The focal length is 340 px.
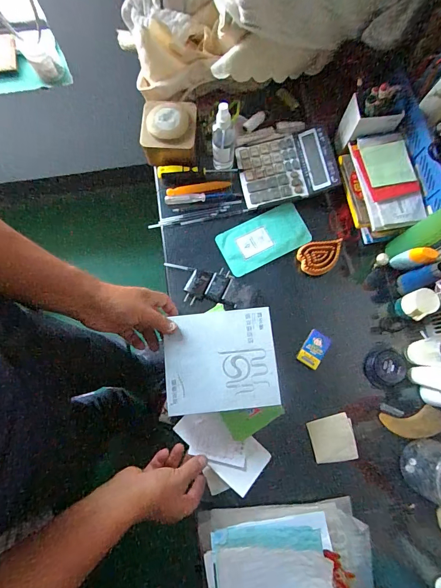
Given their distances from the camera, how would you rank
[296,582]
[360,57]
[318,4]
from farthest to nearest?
[360,57] > [318,4] > [296,582]

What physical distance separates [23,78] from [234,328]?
105.7 centimetres

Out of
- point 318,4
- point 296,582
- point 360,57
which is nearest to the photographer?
point 296,582

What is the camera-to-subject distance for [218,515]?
0.528 meters

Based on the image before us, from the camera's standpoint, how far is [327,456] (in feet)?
1.780

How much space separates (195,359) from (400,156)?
48.0cm

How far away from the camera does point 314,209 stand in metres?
0.632

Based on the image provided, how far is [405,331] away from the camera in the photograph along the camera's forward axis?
0.590 m

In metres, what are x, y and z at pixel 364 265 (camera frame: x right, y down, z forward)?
(0.269, -0.054, 0.634)

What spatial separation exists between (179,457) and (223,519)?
4.65 inches

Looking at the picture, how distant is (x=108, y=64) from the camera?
3.083 feet

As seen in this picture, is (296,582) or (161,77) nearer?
(296,582)

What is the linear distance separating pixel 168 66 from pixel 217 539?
0.778 meters

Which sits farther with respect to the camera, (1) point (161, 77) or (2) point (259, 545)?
(1) point (161, 77)

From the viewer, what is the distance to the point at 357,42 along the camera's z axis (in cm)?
58.5

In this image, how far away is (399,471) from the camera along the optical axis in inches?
21.19

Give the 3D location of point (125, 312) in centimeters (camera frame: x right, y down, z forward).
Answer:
(-13.4, 2.5, 47.6)

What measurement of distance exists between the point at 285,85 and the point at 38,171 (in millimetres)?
977

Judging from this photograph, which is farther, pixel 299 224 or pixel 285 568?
pixel 299 224

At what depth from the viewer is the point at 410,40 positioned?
0.573m

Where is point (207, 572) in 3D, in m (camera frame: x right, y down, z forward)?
(-0.018, 0.384, 0.466)

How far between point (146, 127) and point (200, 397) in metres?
0.468

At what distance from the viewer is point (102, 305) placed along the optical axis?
457 mm
